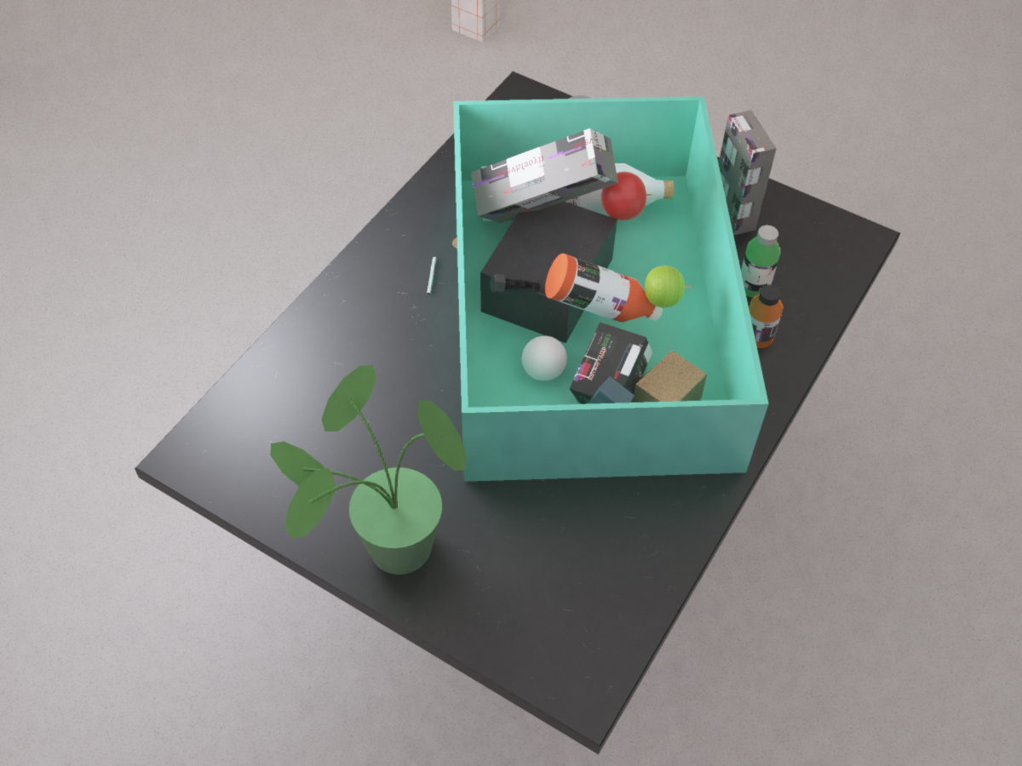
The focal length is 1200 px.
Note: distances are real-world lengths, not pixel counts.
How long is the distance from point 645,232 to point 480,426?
0.56 metres

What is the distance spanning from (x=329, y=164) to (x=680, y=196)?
4.066ft

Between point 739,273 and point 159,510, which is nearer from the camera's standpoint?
point 739,273

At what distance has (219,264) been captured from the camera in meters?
2.79

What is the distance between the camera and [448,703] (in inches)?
85.86

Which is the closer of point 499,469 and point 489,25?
point 499,469

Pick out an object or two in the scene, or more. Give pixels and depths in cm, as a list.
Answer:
- bottle (598, 290): 172.1 cm
- box (745, 168): 186.7 cm

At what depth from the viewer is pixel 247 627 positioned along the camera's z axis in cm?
226.2

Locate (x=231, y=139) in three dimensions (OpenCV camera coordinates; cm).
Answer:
(-70.8, -61.7, 304.0)

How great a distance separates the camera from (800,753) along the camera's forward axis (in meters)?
2.14

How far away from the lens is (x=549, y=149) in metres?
1.79

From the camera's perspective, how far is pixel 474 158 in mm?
1995

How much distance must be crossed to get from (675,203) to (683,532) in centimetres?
62.3

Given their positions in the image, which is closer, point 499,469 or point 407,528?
point 407,528

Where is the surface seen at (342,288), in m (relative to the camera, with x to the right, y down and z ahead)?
(-0.265, -0.150, 1.896)

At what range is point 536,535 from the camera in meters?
1.64

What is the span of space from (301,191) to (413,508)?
5.181 ft

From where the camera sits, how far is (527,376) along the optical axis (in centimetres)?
179.6
